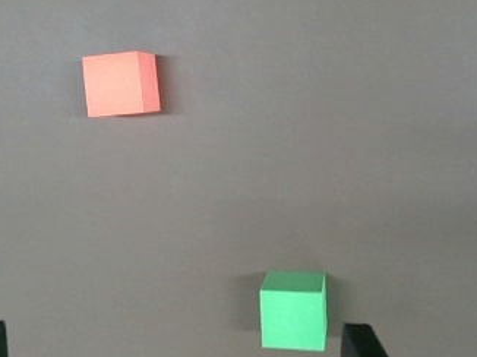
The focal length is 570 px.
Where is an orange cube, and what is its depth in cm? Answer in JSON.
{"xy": [122, 84], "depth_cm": 57.1}
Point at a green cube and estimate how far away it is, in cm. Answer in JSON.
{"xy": [294, 309], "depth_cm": 55.8}
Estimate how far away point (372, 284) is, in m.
0.601
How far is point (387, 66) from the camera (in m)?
0.576
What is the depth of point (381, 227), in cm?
59.3
